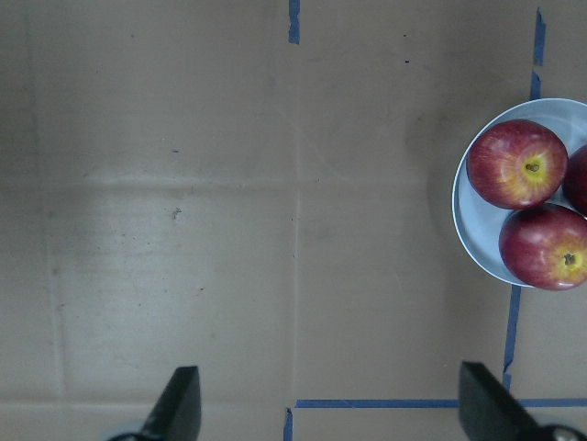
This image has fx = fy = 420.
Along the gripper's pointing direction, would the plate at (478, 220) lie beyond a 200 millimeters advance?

yes

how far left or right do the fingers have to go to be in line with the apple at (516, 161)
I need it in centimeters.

right: 17.1 centimeters

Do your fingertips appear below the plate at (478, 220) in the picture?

yes

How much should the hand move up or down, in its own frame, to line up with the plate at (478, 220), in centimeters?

up: 3.4 centimeters

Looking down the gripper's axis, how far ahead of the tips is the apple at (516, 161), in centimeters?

approximately 20.0 centimeters

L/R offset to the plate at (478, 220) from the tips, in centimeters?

right: 16.8 centimeters

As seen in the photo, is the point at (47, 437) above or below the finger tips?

below

